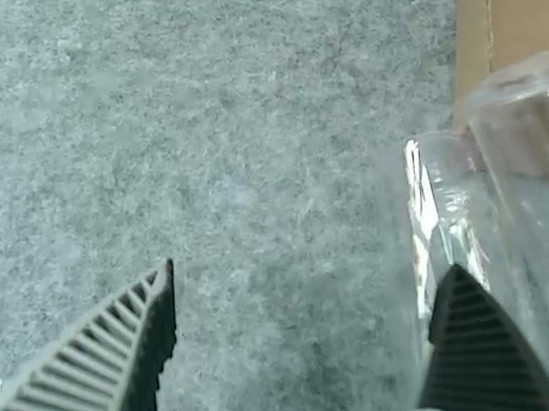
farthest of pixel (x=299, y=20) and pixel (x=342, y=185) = pixel (x=299, y=20)
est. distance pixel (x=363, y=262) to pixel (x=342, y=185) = 0.036 metres
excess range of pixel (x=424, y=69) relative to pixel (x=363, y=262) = 0.035 metres
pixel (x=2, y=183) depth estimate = 0.252 metres
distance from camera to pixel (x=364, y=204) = 0.242 metres
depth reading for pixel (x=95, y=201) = 0.247 metres
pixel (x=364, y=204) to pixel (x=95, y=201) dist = 0.124 metres
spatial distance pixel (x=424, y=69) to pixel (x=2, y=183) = 0.211 metres
